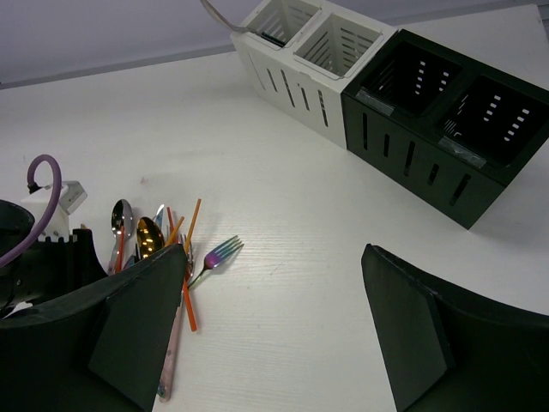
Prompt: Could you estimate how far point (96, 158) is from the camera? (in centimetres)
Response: 60.7 centimetres.

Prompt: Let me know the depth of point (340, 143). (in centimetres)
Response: 48.1 centimetres.

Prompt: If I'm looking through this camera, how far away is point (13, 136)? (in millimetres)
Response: 688 millimetres.

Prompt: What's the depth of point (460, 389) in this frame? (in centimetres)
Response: 7.0 centimetres.

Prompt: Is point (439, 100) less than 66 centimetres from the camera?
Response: Yes.

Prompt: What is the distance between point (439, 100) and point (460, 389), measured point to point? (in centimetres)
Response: 33.0 centimetres.

